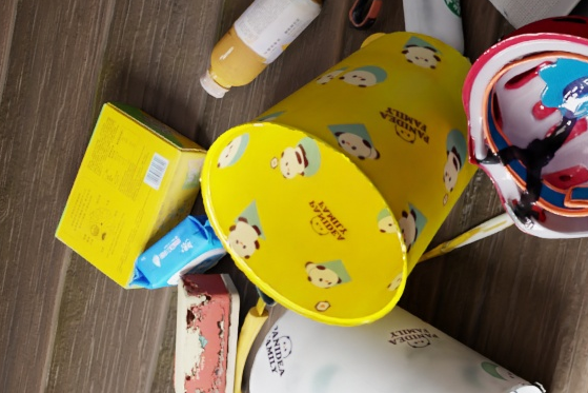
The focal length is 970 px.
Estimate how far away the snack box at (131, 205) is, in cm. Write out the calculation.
Edges: (158, 120), (101, 273)
Physical size ≈ 22.1 cm
Size in pixels = √((158 - 101)² + (273 - 120)²) = 163 px
Depth = focal length · physical size / size in pixels = 970 · 22.1 / 163 = 131.5 cm
